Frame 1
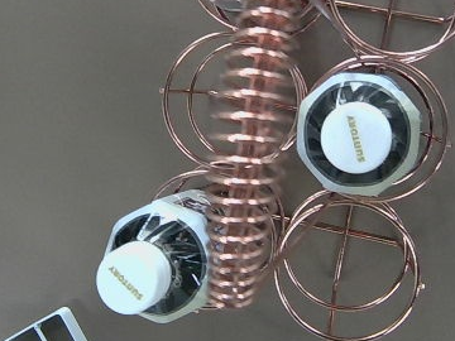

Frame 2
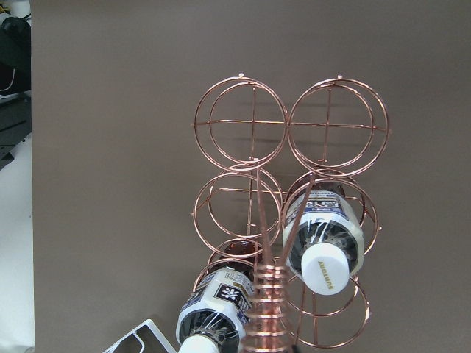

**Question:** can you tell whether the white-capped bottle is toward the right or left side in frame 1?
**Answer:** left

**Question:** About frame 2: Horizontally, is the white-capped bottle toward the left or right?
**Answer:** right

